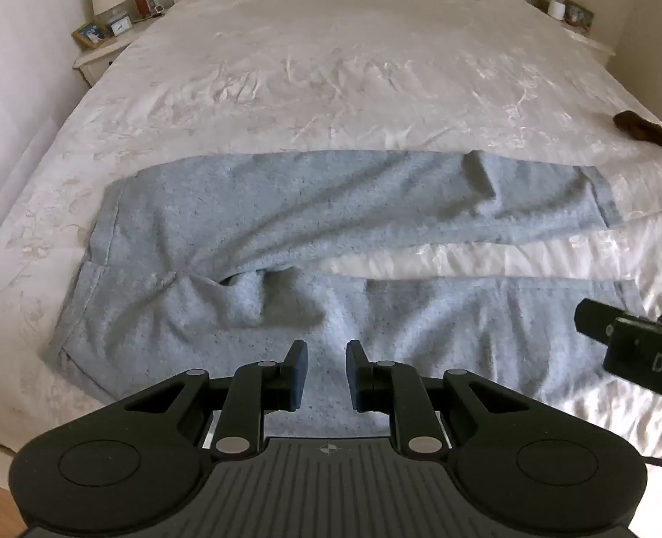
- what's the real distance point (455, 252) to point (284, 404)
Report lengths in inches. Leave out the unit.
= 12.7
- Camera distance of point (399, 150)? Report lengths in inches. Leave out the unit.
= 18.0
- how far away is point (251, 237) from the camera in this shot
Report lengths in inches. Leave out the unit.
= 15.3
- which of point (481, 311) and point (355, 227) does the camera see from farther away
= point (355, 227)
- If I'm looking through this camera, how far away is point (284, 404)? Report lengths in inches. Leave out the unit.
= 3.8
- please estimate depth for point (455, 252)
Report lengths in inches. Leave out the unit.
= 14.5
